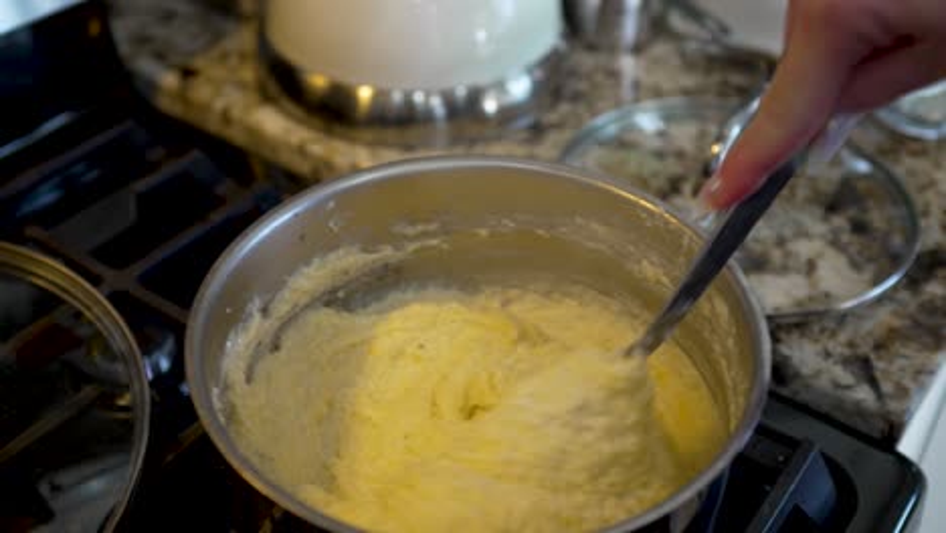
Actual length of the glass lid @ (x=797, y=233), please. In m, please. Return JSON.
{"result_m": 0.176}
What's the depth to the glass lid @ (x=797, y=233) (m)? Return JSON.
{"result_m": 0.760}
